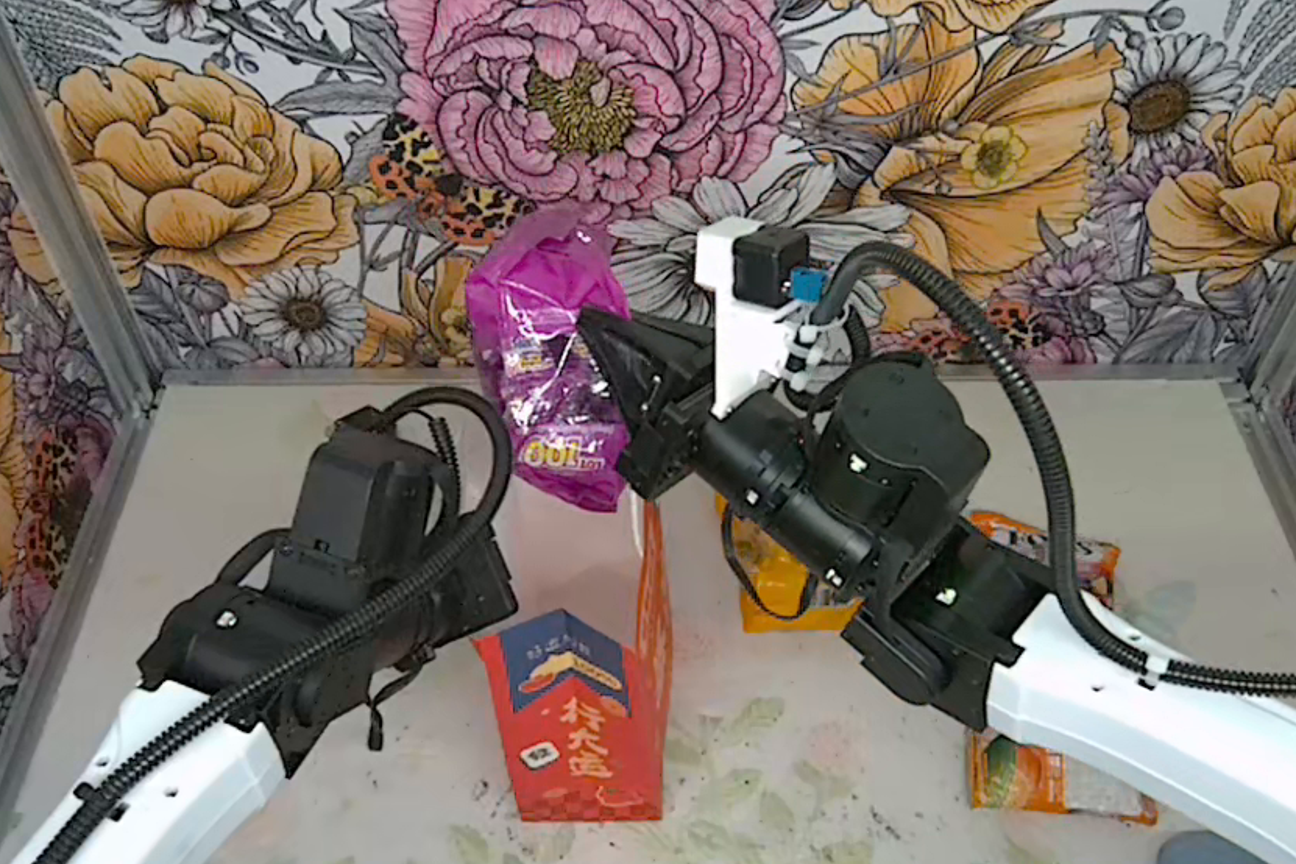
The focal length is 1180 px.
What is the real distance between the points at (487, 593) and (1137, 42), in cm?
73.6
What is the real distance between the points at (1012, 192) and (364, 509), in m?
0.774
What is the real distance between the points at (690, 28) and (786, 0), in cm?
8.2
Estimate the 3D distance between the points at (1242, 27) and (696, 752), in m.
0.753
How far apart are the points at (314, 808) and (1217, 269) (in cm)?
98.5
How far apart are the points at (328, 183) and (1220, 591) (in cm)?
89.5
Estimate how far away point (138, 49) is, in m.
0.999
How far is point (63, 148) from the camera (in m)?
1.065
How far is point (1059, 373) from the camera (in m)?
1.286
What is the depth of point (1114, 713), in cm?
50.7
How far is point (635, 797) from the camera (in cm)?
90.7
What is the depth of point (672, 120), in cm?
104.7
